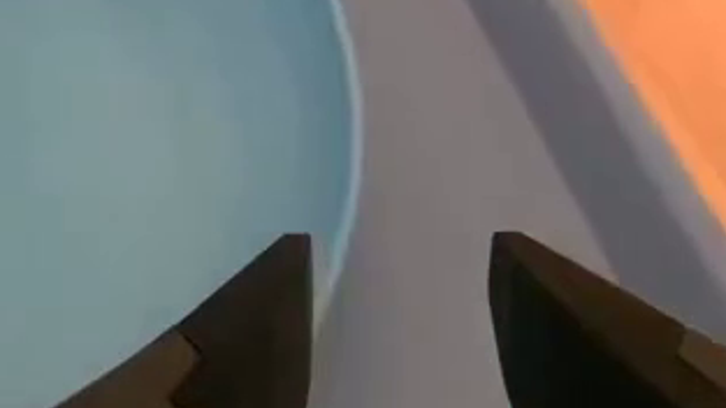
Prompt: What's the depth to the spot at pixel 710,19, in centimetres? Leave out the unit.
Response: 24.6

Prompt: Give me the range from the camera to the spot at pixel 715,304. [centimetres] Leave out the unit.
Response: 18.7

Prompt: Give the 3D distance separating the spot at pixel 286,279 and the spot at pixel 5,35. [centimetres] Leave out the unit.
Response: 16.2

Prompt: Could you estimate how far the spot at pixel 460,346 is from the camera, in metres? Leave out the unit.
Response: 0.187

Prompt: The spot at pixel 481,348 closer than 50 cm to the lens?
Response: yes

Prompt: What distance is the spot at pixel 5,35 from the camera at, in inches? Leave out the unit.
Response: 8.1

